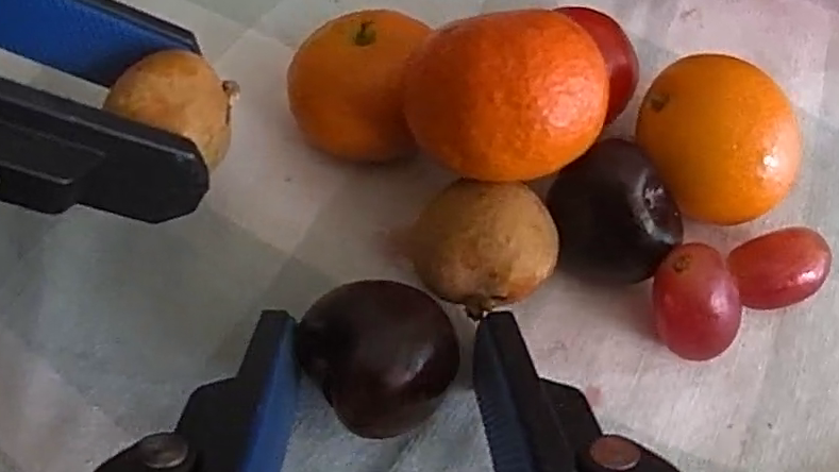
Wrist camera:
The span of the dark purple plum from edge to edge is 2.6 cm.
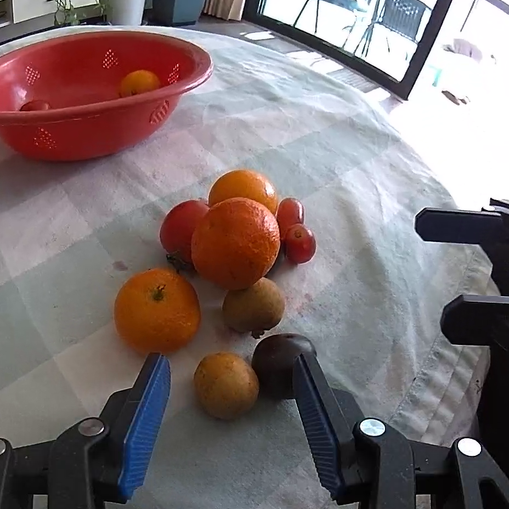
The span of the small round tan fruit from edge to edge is 2.6 cm.
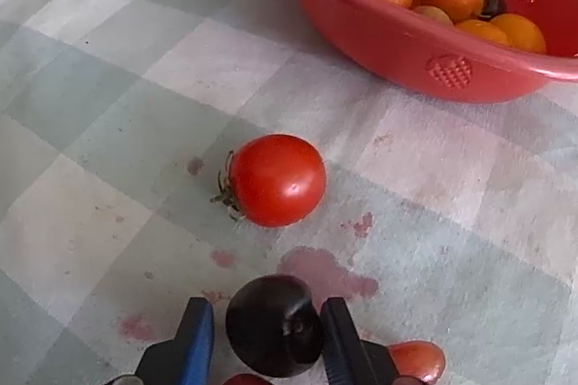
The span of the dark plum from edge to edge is 2.7 cm.
